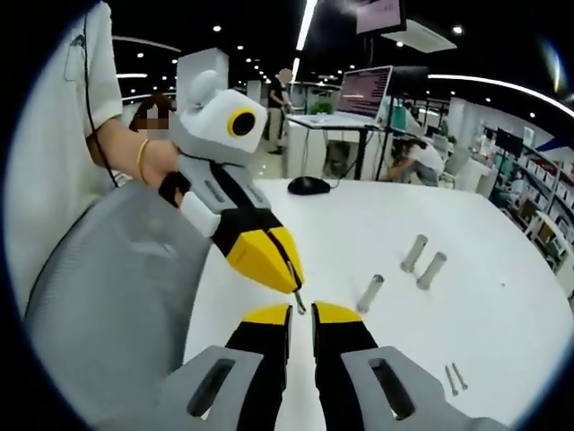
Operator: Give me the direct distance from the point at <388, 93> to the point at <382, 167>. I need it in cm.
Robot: Approximately 87.3 centimetres.
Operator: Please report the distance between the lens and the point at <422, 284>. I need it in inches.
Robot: That's 9.2 inches.
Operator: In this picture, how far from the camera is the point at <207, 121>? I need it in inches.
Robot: Maybe 4.6 inches.
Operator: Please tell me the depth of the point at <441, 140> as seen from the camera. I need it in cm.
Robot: Looks like 257.2 centimetres.
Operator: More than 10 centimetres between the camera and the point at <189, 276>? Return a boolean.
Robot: True
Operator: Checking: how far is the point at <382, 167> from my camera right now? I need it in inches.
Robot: 78.8 inches from the camera.
